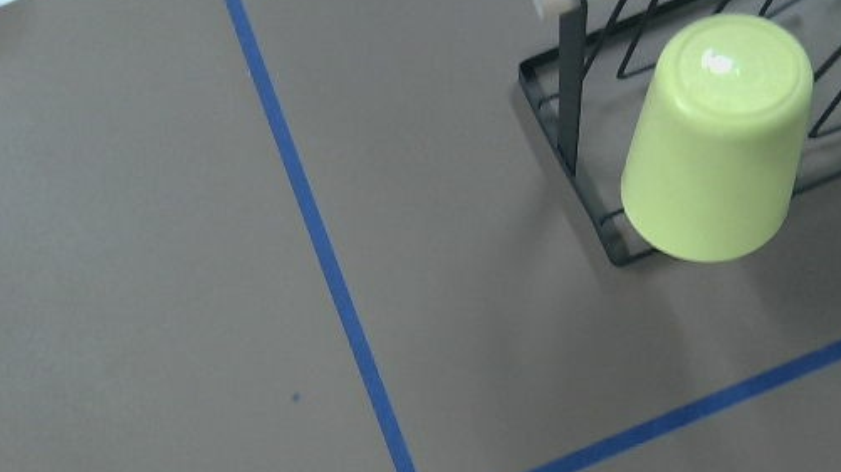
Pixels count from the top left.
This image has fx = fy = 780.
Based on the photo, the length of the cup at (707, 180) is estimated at 0.104 m.
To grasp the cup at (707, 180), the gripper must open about 0.063 m.
